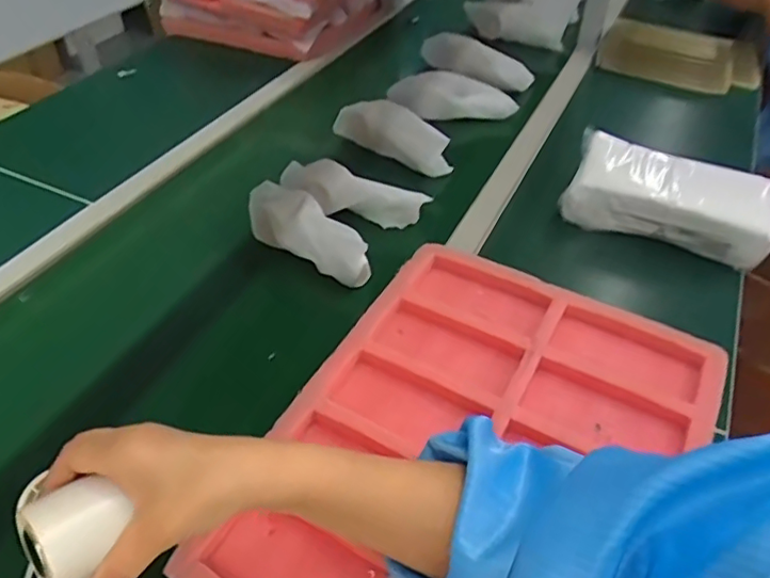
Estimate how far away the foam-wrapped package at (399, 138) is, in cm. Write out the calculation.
Endpoints: (337, 116), (453, 169)
Physical size ≈ 18.7 cm
Apparent size = √((453 − 337)² + (169 − 116)²) = 128 px
Focal length ≈ 600 px
Depth = focal length × physical size / apparent size = 600 × 18.7 / 128 = 87.7 cm
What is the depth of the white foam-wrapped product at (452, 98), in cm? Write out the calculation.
Endpoints: (387, 98), (512, 99)
Physical size ≈ 20.9 cm
Apparent size = √((512 − 387)² + (99 − 98)²) = 125 px
Depth = focal length × physical size / apparent size = 600 × 20.9 / 125 = 100.3 cm
